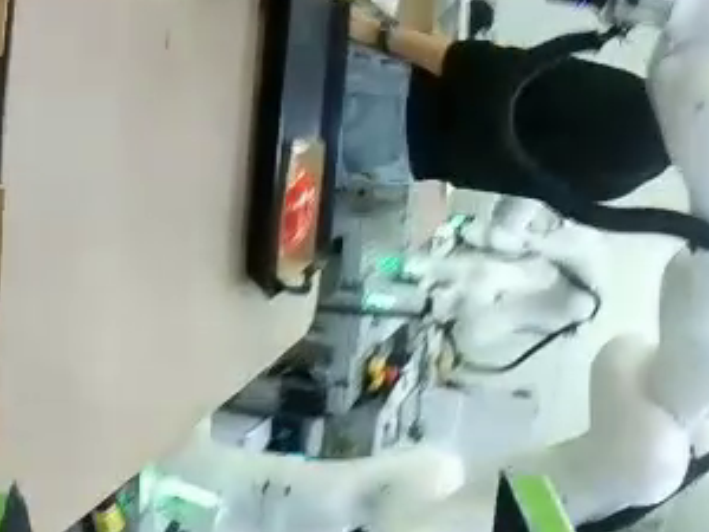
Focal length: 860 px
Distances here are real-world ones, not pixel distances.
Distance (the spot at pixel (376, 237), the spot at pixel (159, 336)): 226.6 centimetres
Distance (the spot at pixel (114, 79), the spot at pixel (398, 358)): 257.0 centimetres
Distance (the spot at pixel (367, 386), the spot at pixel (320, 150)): 199.1 centimetres
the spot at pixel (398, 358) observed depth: 306.4 centimetres
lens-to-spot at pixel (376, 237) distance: 293.8 centimetres
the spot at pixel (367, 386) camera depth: 291.3 centimetres
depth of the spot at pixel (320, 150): 100.1 centimetres
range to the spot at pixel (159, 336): 68.9 centimetres
